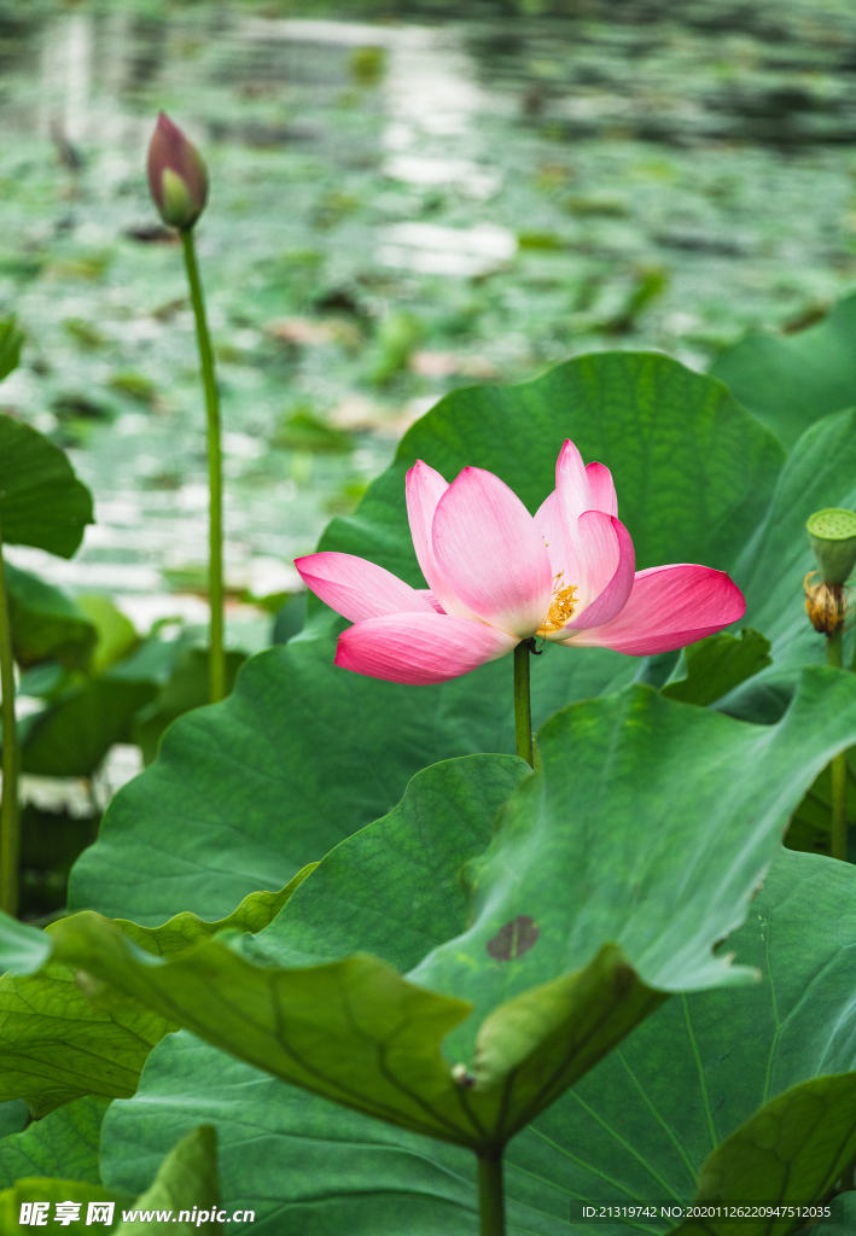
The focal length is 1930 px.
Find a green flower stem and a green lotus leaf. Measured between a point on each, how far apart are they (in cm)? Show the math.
Green flower stem: at (213, 468), depth ≈ 130.6 cm
Green lotus leaf: at (386, 733), depth ≈ 112.9 cm
Gap across the image ≈ 20.7 cm
Depth gap = 130.6 - 112.9 = 17.7 cm
Straight-line distance = √(gap across the image² + depth gap²) = √(20.7² + 17.7²) = 27.2 cm
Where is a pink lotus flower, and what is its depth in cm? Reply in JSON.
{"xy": [513, 578], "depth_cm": 90.0}
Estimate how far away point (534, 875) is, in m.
0.808
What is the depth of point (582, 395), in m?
1.194
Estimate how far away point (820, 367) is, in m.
1.516
